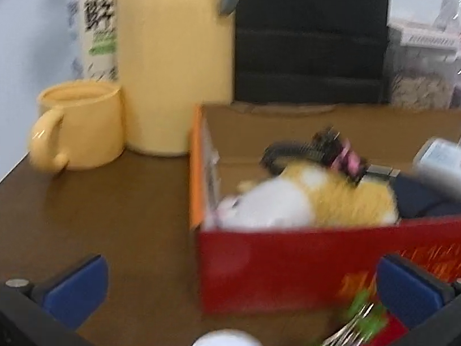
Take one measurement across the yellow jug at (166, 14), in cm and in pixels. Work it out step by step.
Physical size: about 13.1 cm
Edges: (116, 7), (233, 24)
Size in the image = sqrt((233 - 116)^2 + (24 - 7)^2) = 118 px
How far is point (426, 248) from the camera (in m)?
0.245
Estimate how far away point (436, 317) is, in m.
0.077
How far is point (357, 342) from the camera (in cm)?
19.4
